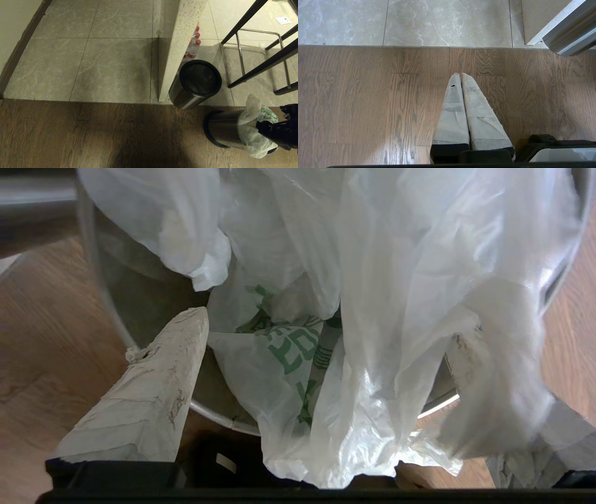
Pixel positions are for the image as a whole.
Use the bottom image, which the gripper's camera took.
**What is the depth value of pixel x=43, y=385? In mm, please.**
The depth is 534 millimetres.

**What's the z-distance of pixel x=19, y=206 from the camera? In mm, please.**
Roughly 243 millimetres.

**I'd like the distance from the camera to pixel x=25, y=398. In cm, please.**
Roughly 54.8 centimetres from the viewpoint.

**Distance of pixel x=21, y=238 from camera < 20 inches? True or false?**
true

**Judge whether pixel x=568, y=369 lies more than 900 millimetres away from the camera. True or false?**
false

